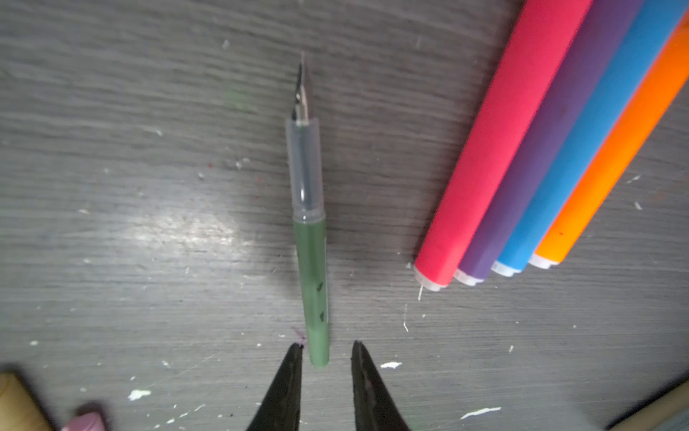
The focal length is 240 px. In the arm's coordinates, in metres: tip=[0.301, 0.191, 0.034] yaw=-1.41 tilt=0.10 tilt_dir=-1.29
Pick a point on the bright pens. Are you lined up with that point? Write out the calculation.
Bright pens: pixel (540, 149)
Going straight down, the gripper lands at: (324, 322)
Offset right in the picture: about 0.072 m
Offset up in the picture: about 0.071 m
Picture right, in the arm's axes = (cos(yaw), sin(yaw)) = (cos(-1.41), sin(-1.41)) = (0.160, -0.987)
Picture up, in the arm's axes = (-sin(yaw), cos(yaw)) = (0.987, 0.160)
Move = offset right * picture right + offset up * picture up = 0.072 * (0.160, -0.987) + 0.071 * (0.987, 0.160) = (0.082, -0.060) m
Goal = tip + move = (0.301, 0.191) + (0.082, -0.060) = (0.383, 0.131) m
Distance to move = sqrt(0.082^2 + (-0.060)^2) = 0.102 m
Lined up (within 0.02 m)? 0.102 >= 0.02, so no
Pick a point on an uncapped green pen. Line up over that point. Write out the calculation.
Uncapped green pen: pixel (311, 261)
Going straight down, the gripper lands at: (324, 322)
Offset right in the picture: about -0.005 m
Offset up in the picture: about 0.033 m
Picture right, in the arm's axes = (cos(yaw), sin(yaw)) = (cos(-1.41), sin(-1.41)) = (0.160, -0.987)
Picture up, in the arm's axes = (-sin(yaw), cos(yaw)) = (0.987, 0.160)
Move = offset right * picture right + offset up * picture up = -0.005 * (0.160, -0.987) + 0.033 * (0.987, 0.160) = (0.032, 0.010) m
Goal = tip + move = (0.301, 0.191) + (0.032, 0.010) = (0.333, 0.201) m
Distance to move = sqrt(0.032^2 + 0.010^2) = 0.034 m
Already lined up (within 0.02 m)? 0.034 >= 0.02, so no
